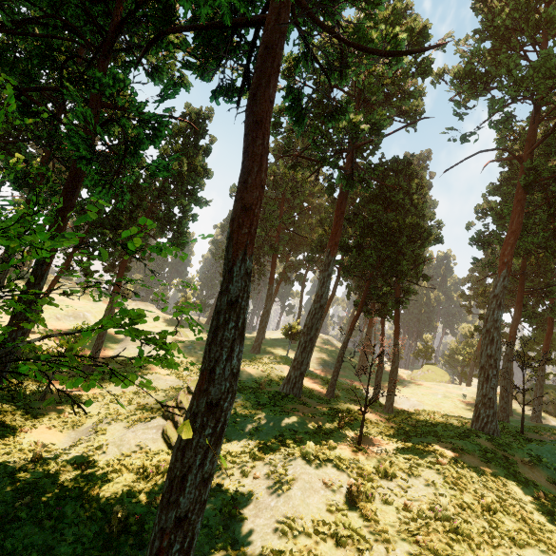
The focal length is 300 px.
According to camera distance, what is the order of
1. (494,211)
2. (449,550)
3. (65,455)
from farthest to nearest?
1. (494,211)
2. (65,455)
3. (449,550)

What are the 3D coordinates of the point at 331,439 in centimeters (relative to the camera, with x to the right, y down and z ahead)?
(255, 774, 1478)

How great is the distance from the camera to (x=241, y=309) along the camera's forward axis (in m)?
6.71

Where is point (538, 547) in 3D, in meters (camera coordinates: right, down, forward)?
(7.82, 8.10, 9.33)

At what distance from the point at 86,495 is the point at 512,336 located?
3465 centimetres

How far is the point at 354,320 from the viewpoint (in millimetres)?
29091

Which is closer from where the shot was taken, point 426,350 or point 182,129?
point 182,129

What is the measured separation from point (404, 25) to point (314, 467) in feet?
87.4

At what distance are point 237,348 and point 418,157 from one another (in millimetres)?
62822

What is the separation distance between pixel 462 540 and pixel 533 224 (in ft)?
77.5

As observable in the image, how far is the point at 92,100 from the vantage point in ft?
49.7

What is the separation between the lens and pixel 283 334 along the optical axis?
42.9m

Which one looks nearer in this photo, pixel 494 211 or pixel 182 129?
pixel 494 211

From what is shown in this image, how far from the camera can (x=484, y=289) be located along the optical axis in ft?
132

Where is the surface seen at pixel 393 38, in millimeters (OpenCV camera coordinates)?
(4331, -9036, 11278)

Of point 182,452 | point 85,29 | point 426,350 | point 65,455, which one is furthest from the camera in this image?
point 426,350

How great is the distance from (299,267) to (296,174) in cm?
2241

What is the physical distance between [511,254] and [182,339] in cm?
4055

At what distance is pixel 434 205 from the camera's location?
56.2m

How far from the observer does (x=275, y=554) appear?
341 inches

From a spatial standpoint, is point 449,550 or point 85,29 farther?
point 85,29

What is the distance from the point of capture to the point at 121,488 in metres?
11.3

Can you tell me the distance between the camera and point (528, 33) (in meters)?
21.2
